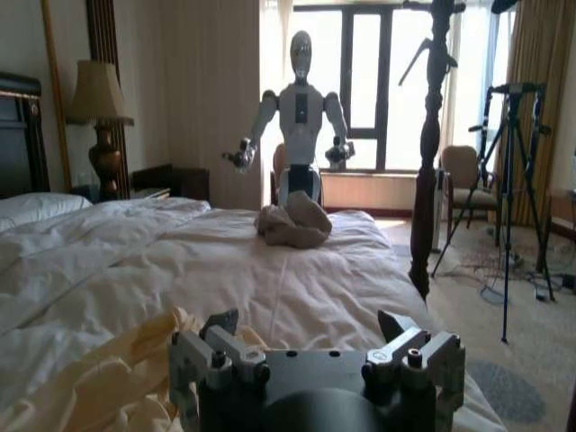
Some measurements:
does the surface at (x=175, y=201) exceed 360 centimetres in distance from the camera no
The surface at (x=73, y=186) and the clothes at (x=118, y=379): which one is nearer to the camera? the clothes at (x=118, y=379)
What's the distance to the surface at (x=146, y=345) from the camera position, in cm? about 59.4 centimetres
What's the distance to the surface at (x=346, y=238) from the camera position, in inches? about 51.1 inches
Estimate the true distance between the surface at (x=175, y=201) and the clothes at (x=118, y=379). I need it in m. about 1.344 metres
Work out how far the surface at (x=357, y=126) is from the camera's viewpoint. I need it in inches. about 183.0 inches
